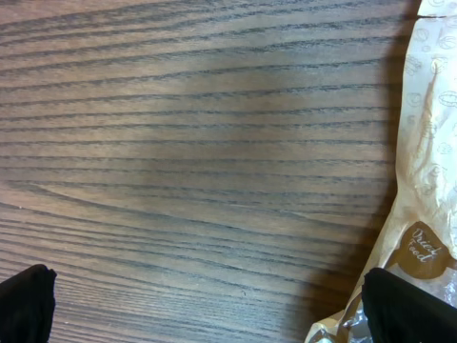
(1) How far away from the fingertips is the brown-and-cream snack bag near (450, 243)? I need it in millimetres.
Solution: About 85 millimetres.
